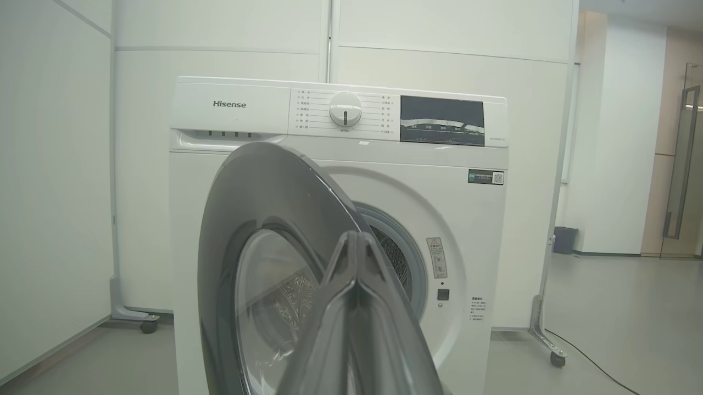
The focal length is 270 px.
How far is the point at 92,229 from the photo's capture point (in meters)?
0.69

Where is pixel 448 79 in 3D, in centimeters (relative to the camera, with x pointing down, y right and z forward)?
(-31.5, 28.3, 76.3)

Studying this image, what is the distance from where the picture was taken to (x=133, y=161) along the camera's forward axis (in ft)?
2.38

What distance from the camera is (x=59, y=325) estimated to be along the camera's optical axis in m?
0.63

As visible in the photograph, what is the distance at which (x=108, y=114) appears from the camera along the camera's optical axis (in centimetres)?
70.1

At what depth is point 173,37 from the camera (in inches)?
27.89

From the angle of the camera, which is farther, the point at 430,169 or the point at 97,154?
the point at 97,154

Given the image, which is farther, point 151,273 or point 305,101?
point 151,273

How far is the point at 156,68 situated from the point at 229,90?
0.57m

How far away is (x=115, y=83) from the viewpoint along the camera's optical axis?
70.8cm

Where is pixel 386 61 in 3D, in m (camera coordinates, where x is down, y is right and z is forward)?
(-0.364, 0.103, 0.759)

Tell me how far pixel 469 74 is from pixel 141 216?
1022 mm

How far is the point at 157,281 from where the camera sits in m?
0.78

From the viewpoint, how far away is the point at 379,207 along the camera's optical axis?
0.39m

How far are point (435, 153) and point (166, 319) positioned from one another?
36.97 inches

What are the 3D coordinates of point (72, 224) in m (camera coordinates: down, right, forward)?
(0.089, -0.694, 0.638)

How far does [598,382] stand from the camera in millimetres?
691

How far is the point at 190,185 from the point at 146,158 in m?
0.55

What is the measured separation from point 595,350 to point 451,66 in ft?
3.31

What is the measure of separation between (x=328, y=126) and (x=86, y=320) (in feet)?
2.95

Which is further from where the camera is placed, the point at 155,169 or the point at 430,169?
the point at 155,169
